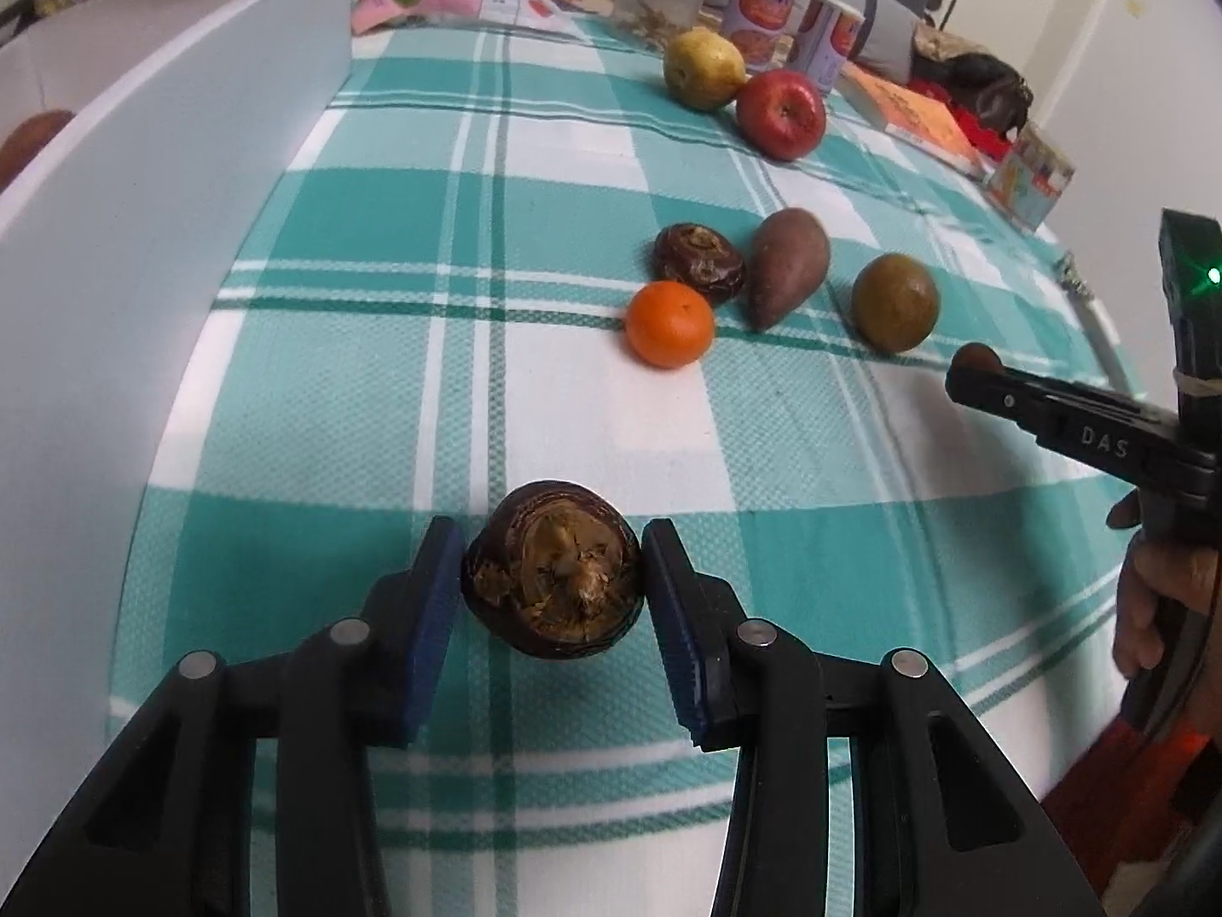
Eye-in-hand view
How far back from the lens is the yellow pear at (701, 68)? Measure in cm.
31.0 cm

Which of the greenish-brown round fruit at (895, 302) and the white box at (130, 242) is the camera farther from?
The greenish-brown round fruit

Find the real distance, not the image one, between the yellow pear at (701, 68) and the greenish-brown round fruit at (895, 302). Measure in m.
0.221 m

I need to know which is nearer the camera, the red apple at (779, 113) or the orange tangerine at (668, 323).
The orange tangerine

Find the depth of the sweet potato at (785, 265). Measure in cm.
20.9 cm

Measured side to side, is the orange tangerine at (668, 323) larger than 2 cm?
Yes

